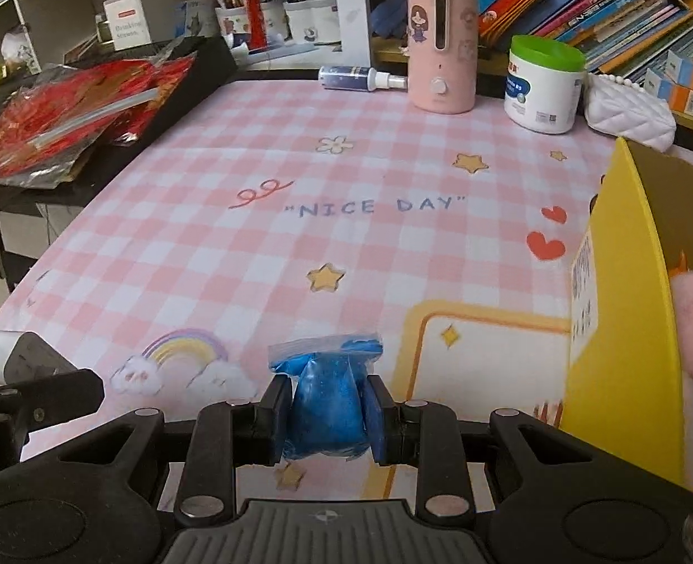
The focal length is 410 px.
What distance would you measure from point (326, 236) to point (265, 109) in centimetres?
26.9

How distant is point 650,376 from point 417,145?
0.344 meters

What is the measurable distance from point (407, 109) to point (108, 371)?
1.394 ft

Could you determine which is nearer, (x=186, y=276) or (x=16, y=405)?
(x=16, y=405)

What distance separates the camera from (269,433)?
0.092 metres

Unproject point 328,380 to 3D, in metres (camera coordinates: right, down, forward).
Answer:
(-0.005, 0.031, 0.128)

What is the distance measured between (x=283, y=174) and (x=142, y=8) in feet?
1.770

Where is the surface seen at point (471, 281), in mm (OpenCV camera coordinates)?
(90, -1, 290)

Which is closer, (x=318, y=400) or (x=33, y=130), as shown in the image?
(x=318, y=400)

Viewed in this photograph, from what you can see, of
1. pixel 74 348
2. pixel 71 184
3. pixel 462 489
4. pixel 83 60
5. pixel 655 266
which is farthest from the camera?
pixel 83 60

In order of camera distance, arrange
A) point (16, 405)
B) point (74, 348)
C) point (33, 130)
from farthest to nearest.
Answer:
1. point (33, 130)
2. point (74, 348)
3. point (16, 405)

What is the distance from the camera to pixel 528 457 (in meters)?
0.067

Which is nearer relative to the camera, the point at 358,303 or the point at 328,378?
the point at 328,378

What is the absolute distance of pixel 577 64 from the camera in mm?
364

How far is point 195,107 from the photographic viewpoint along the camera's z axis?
1.758 feet

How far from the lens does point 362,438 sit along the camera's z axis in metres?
0.118

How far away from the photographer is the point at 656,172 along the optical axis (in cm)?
20.4

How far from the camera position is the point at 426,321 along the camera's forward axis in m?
0.271

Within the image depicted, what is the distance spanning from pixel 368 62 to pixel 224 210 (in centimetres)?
31.7

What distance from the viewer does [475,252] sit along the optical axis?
30.9 cm

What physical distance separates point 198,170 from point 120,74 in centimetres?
29.5

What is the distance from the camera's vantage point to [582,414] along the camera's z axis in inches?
7.26

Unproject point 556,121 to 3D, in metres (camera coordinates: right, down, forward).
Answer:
(0.243, -0.183, 0.412)
